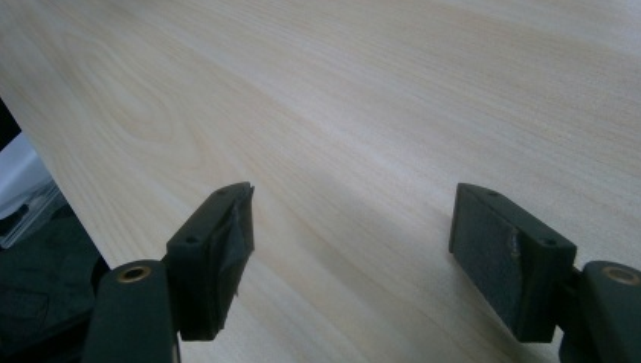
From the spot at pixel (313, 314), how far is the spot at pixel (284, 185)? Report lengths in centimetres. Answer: 6 centimeters
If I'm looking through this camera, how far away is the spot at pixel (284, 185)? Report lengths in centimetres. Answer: 15 centimeters
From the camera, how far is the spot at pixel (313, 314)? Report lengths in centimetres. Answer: 12 centimeters
